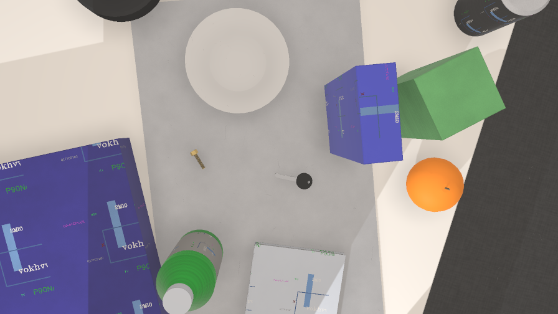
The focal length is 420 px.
I wonder if the box at column 447, row 96 is further away from the camera than the plate at column 236, row 60. Write 1 for yes and 0 for no. -> 0
What's the depth to the bottle at column 190, row 272 in mm? Leave out the unit. -> 469
Tell me if the surface at column 532, row 22 is farther away than the surface at column 21, row 235. Write 1 for yes and 0 for no. -> 1
the depth at the surface at column 214, row 303 in mm? Leave out the unit. -> 617
